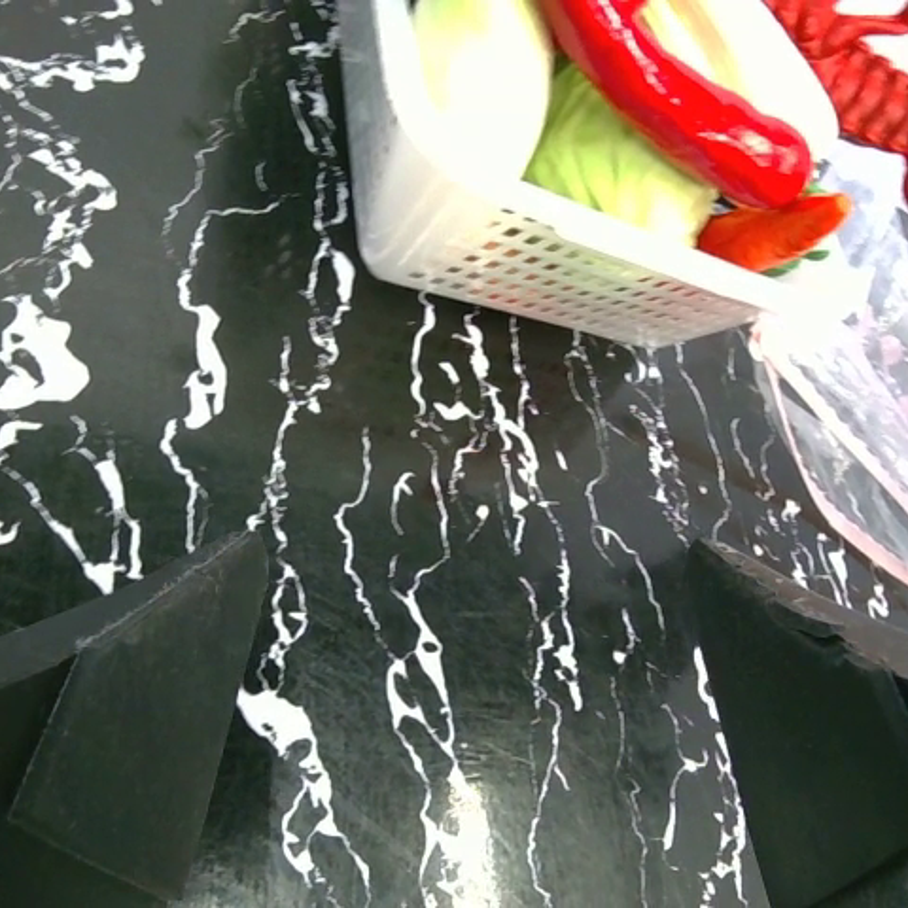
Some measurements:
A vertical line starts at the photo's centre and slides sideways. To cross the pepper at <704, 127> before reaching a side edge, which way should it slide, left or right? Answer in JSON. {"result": "right"}
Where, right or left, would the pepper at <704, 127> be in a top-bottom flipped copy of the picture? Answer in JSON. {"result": "right"}
